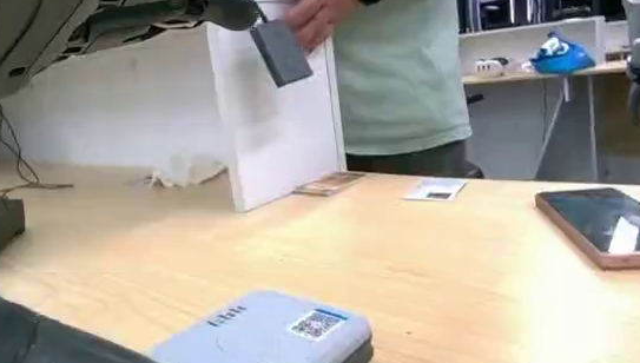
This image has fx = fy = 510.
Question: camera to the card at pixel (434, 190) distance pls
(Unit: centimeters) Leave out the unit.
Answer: 57.4

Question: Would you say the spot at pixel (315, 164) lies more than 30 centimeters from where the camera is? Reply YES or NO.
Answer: YES

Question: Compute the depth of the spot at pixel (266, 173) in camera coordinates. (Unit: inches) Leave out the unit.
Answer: 23.1

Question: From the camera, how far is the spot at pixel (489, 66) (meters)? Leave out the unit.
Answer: 2.714

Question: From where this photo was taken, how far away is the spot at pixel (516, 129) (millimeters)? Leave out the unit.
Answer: 2944

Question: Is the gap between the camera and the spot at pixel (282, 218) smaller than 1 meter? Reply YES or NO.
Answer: YES

